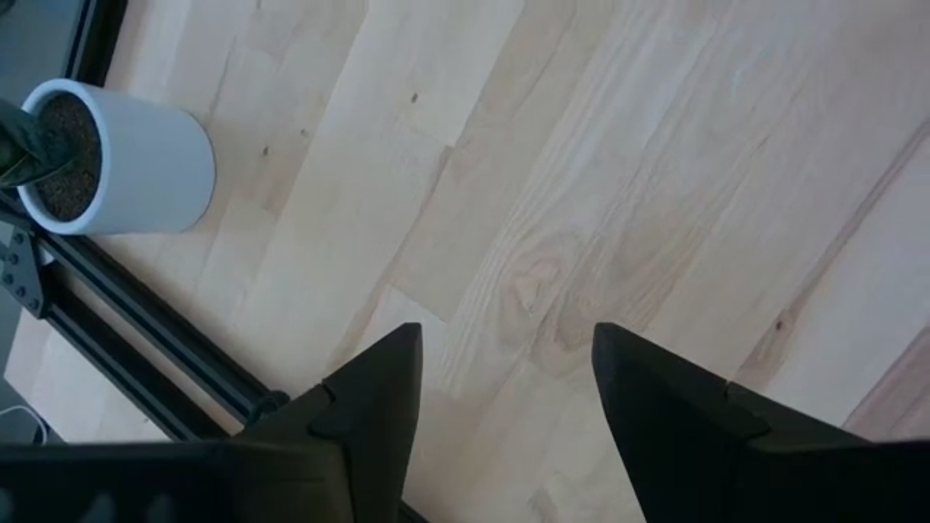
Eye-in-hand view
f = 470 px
Reaching the potted plant at (108, 169) means the fingers travel 9 inches to the left, 1 inch up and 7 inches forward.
